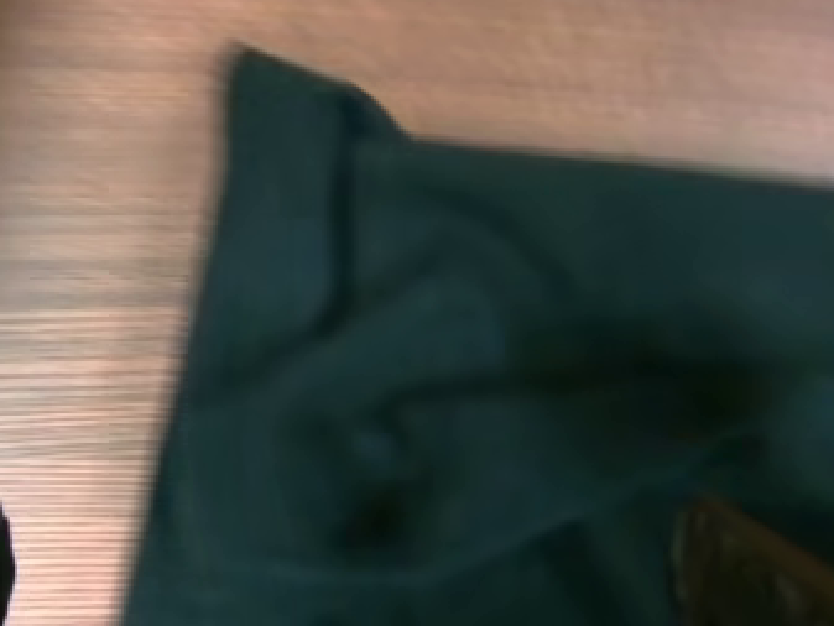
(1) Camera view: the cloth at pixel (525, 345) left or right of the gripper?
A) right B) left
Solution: A) right
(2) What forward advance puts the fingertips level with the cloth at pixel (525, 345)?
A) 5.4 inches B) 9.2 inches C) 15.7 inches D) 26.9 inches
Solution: A) 5.4 inches
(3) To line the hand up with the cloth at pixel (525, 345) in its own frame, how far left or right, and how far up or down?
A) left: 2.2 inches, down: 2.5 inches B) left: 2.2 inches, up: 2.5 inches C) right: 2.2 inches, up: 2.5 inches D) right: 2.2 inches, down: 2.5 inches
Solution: D) right: 2.2 inches, down: 2.5 inches
